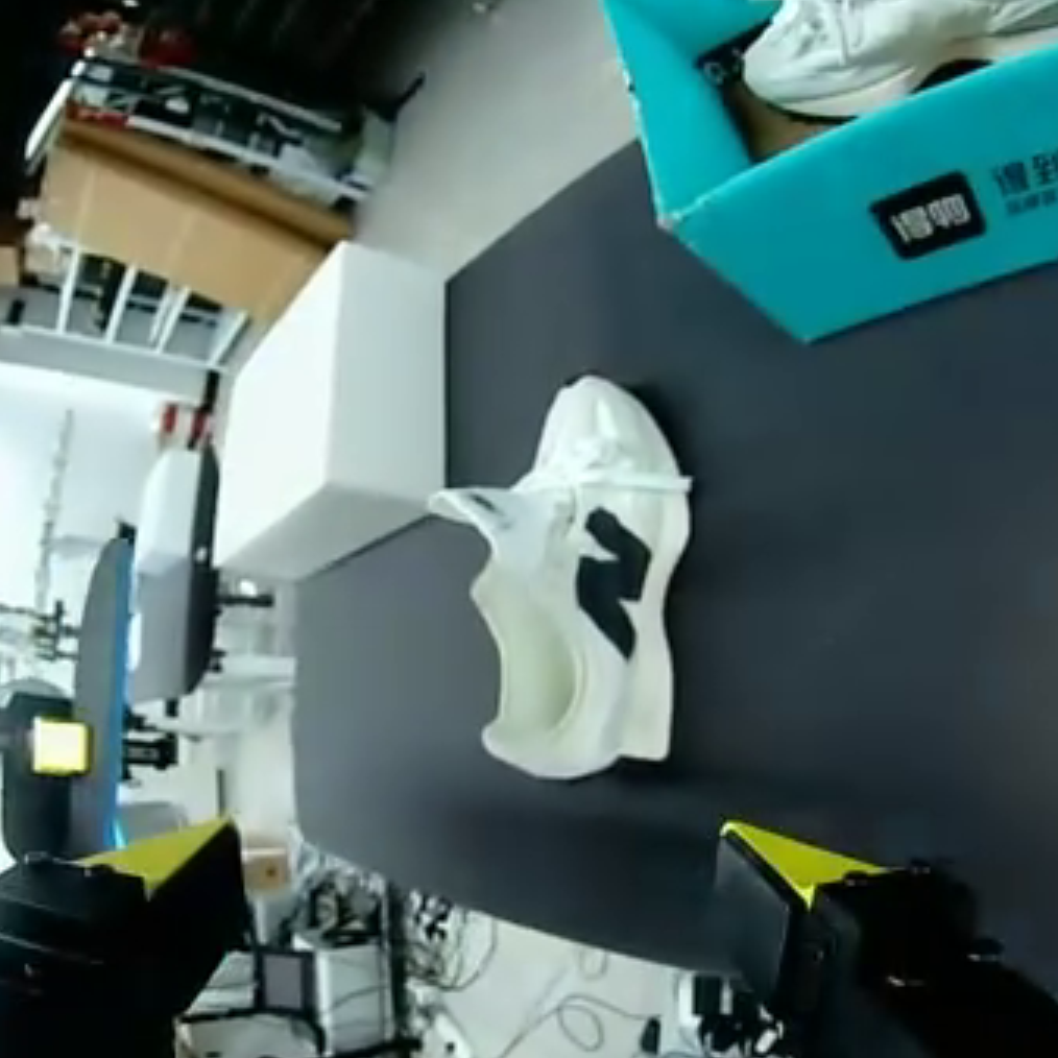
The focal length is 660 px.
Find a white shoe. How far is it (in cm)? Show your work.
Location: (586, 536)
Edges: (475, 600), (677, 556)
Apparent size = √((677 - 475)² + (600 - 556)²) = 207 px
Actual size ≈ 14.2 cm
Distance = focal length · actual size / apparent size = 660 · 14.2 / 207 = 45.3 cm
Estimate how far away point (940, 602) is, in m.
0.300
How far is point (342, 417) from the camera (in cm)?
62.1
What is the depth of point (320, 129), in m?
2.890
